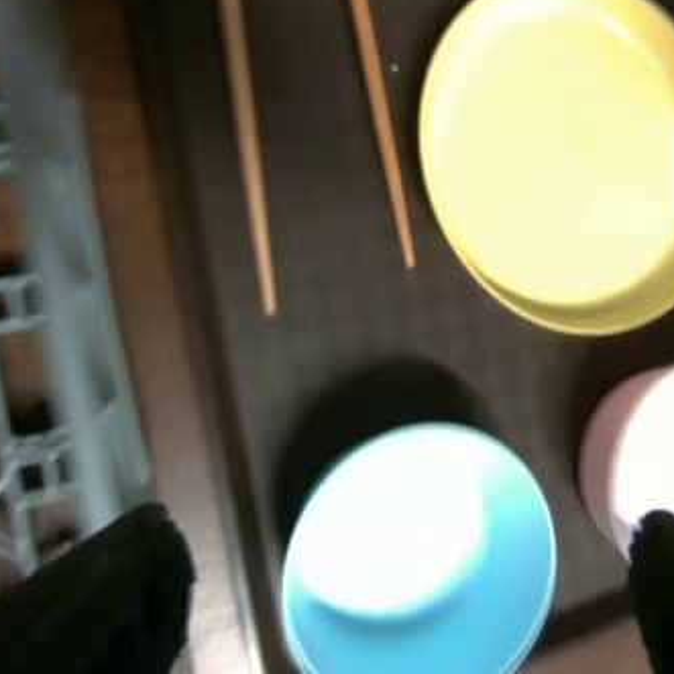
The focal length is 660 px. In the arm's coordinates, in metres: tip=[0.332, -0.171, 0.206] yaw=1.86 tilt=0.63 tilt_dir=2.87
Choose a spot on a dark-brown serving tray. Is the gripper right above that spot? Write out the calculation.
Dark-brown serving tray: pixel (389, 349)
Going straight down, the gripper lands at: (230, 413)
Gap right in the picture ~ 0.073 m
Gap up in the picture ~ 0.028 m
Picture right, in the arm's axes = (cos(yaw), sin(yaw)) = (cos(1.86), sin(1.86)) = (-0.285, 0.958)
Picture up, in the arm's axes = (-sin(yaw), cos(yaw)) = (-0.958, -0.285)
Move = gap right * picture right + gap up * picture up = 0.073 * (-0.285, 0.958) + 0.028 * (-0.958, -0.285) = (-0.048, 0.062) m
New position = tip + move = (0.332, -0.171) + (-0.048, 0.062) = (0.284, -0.109) m
Distance to move = sqrt((-0.048)**2 + 0.062**2) = 0.078 m
Lined up (within 0.02 m)? 0.078 >= 0.02, so no
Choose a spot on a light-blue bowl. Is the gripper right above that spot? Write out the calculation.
Light-blue bowl: pixel (467, 634)
Going straight down, the gripper lands at: (230, 413)
Gap right in the picture ~ 0.106 m
Gap up in the picture ~ -0.100 m
Picture right, in the arm's axes = (cos(yaw), sin(yaw)) = (cos(1.86), sin(1.86)) = (-0.285, 0.958)
Picture up, in the arm's axes = (-sin(yaw), cos(yaw)) = (-0.958, -0.285)
Move = gap right * picture right + gap up * picture up = 0.106 * (-0.285, 0.958) + (-0.100) * (-0.958, -0.285) = (0.066, 0.130) m
New position = tip + move = (0.332, -0.171) + (0.066, 0.130) = (0.398, -0.041) m
Distance to move = sqrt(0.066**2 + 0.130**2) = 0.146 m
Lined up (within 0.02 m)? 0.146 >= 0.02, so no
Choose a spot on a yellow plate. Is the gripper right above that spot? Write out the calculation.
Yellow plate: pixel (575, 143)
Going straight down, the gripper lands at: (230, 413)
Gap right in the picture ~ 0.173 m
Gap up in the picture ~ 0.139 m
Picture right, in the arm's axes = (cos(yaw), sin(yaw)) = (cos(1.86), sin(1.86)) = (-0.285, 0.958)
Picture up, in the arm's axes = (-sin(yaw), cos(yaw)) = (-0.958, -0.285)
Move = gap right * picture right + gap up * picture up = 0.173 * (-0.285, 0.958) + 0.139 * (-0.958, -0.285) = (-0.182, 0.126) m
New position = tip + move = (0.332, -0.171) + (-0.182, 0.126) = (0.150, -0.045) m
Distance to move = sqrt((-0.182)**2 + 0.126**2) = 0.221 m
Lined up (within 0.02 m)? 0.221 >= 0.02, so no
